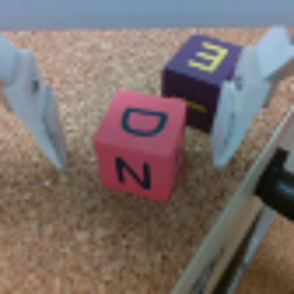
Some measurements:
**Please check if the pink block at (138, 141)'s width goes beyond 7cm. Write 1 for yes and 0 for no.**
0

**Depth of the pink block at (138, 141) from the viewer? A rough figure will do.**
16cm.

